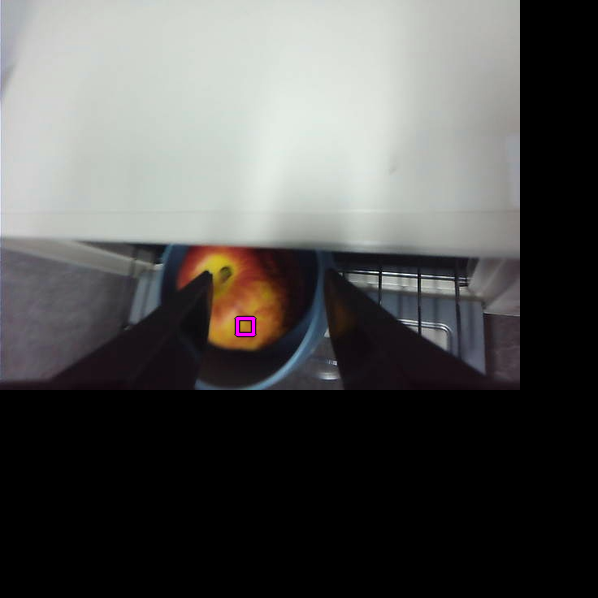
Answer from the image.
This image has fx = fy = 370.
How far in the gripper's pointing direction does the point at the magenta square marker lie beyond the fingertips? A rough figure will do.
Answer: 0.04 m.
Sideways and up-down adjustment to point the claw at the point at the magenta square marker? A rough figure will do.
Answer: Left by 0.01 m / down by 0.05 m.
